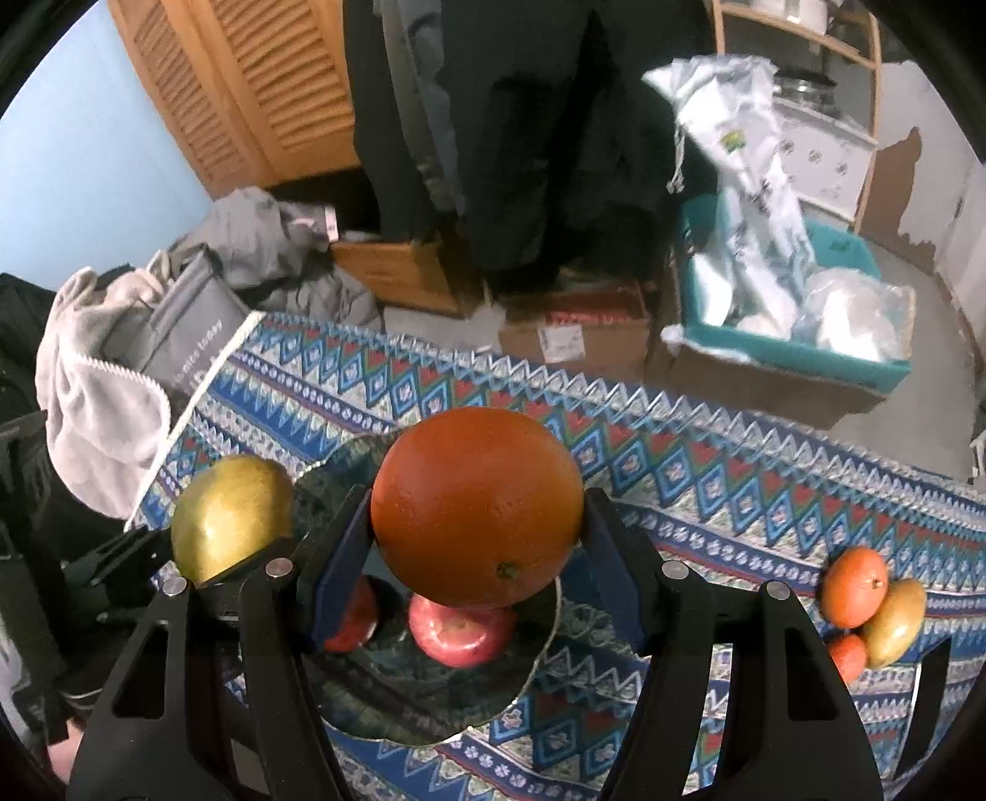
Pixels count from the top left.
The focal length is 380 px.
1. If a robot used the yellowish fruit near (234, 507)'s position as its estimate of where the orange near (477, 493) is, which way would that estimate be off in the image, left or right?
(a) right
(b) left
b
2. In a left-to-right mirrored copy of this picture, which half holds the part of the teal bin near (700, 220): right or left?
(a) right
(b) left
b
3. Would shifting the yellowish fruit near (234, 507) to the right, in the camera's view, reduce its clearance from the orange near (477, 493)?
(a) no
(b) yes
b
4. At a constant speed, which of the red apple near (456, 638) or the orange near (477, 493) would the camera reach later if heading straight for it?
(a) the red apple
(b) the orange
a
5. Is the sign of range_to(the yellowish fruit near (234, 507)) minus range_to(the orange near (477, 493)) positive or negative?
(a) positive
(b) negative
a
